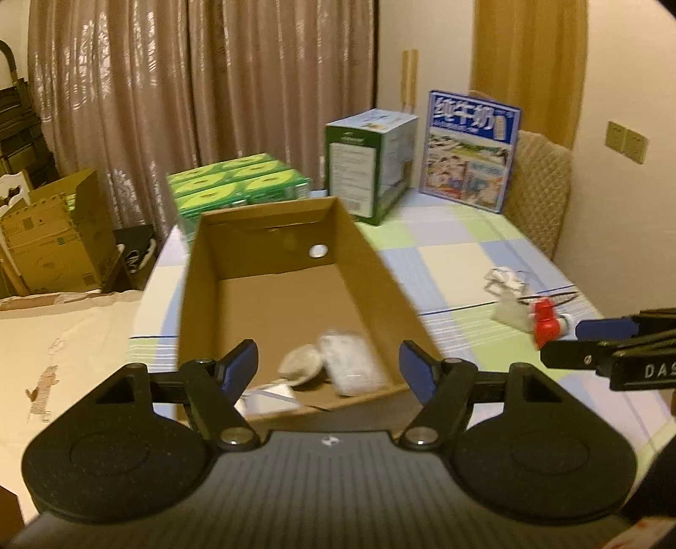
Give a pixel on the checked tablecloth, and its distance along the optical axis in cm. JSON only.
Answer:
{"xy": [456, 253], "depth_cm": 58.0}

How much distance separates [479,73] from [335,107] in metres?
0.881

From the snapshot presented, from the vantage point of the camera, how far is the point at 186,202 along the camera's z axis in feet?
1.744

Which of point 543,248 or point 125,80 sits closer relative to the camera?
point 543,248

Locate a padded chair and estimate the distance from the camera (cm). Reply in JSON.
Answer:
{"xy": [541, 190], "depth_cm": 82.2}

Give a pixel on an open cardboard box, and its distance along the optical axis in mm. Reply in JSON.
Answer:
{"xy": [372, 270], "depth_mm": 374}

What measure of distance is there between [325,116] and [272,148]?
31.5cm

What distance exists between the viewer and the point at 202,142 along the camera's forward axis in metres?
1.327

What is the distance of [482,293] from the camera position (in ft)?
1.599

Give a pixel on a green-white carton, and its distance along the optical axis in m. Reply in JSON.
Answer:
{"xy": [372, 160], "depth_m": 0.575}

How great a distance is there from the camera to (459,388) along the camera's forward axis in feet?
0.256

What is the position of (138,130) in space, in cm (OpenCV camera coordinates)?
(-96.8, -69.7, 126.4)

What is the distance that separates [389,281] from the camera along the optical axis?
0.324 m

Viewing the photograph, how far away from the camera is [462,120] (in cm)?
64.2

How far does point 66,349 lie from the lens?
0.663 meters

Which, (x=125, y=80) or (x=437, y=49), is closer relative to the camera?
(x=437, y=49)

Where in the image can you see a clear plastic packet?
(351, 367)

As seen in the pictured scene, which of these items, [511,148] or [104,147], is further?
[104,147]

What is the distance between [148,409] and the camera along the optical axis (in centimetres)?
6.3

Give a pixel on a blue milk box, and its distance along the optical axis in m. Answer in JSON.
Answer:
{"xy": [472, 148], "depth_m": 0.669}

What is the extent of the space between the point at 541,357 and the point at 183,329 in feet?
0.939

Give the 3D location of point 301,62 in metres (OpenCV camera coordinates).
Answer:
(-0.137, -0.962, 1.246)

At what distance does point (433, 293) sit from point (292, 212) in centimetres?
25.6
